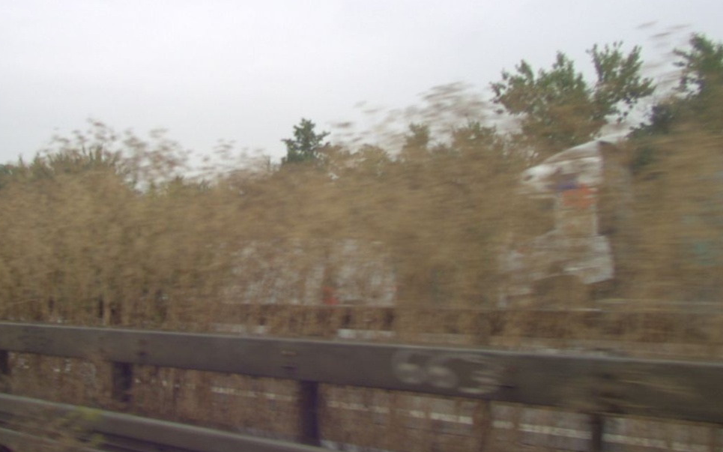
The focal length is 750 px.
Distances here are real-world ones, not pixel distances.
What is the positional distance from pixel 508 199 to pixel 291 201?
106cm

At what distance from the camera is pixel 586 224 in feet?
11.0

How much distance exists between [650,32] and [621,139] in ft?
1.58

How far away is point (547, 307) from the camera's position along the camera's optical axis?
3424mm

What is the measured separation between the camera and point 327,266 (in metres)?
3.58

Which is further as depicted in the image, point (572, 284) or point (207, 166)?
point (207, 166)

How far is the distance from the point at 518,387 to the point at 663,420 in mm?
479

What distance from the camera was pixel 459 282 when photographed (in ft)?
11.4

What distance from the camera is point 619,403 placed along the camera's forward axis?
2.65m

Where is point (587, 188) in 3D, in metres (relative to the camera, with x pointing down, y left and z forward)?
(-0.14, -0.92, 3.34)

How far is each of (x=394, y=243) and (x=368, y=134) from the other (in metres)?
0.97

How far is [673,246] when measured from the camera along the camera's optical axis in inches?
123

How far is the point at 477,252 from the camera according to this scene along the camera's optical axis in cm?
343

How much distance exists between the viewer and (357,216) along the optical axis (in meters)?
3.63

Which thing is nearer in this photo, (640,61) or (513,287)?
(513,287)

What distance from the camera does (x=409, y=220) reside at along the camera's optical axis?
3.48 meters

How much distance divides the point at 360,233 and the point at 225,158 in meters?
2.66

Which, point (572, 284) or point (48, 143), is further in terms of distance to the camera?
point (48, 143)

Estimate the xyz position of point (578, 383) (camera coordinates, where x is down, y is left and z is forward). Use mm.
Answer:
(537, -741, 2740)

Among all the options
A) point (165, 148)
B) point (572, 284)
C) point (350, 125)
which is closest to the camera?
point (572, 284)

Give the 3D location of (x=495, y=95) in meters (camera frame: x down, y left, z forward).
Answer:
(-0.61, -0.64, 3.88)

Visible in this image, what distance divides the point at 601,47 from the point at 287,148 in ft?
117

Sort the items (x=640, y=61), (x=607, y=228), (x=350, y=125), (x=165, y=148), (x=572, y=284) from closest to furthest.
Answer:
(x=572, y=284) → (x=607, y=228) → (x=640, y=61) → (x=350, y=125) → (x=165, y=148)
